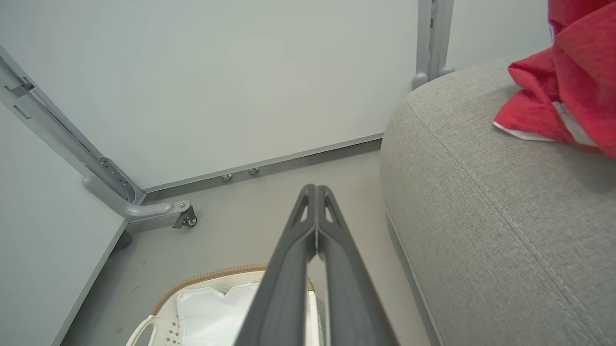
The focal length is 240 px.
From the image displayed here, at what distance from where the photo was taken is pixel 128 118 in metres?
0.645

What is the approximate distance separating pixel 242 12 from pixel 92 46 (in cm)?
36.2

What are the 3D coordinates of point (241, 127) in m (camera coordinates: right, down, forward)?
(-0.192, -0.129, 0.685)

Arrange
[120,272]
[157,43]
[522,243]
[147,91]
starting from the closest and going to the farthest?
[522,243] → [157,43] → [147,91] → [120,272]

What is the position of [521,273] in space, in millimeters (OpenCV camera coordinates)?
(161, 77, 171)

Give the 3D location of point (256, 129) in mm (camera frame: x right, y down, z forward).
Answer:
(-150, -124, 694)

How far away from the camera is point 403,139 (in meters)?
0.340

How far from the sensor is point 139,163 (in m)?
0.745

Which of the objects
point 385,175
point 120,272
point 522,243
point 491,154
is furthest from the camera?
point 120,272

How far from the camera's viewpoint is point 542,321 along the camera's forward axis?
15.2cm

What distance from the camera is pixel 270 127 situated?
0.690 metres

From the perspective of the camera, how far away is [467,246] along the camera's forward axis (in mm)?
215

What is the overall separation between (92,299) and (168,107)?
0.579 metres

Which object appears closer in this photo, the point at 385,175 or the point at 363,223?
the point at 385,175

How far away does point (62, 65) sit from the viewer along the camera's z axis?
1.772 feet

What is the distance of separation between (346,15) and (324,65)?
11.6 cm

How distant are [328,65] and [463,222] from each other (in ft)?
1.606

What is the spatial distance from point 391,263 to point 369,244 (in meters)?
0.063

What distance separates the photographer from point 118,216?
0.690 m

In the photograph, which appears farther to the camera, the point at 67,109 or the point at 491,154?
the point at 67,109

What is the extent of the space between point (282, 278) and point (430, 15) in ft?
2.196

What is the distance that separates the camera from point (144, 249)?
2.371 ft

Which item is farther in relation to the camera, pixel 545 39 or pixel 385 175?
pixel 545 39
